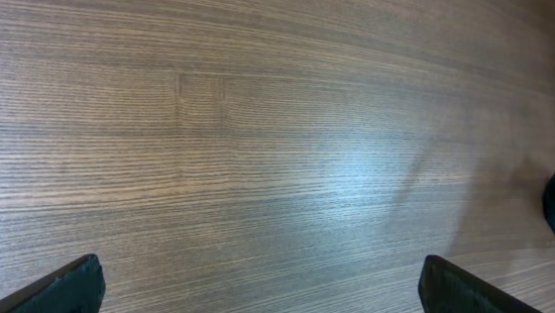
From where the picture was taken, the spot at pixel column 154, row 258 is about 0.22 m away.
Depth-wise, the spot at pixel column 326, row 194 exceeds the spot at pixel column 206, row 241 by 0.06 m.
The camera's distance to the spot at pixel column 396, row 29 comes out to 0.39 m.
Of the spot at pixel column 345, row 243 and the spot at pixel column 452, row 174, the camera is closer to the spot at pixel column 345, row 243.
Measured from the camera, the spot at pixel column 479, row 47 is 0.47 m away.
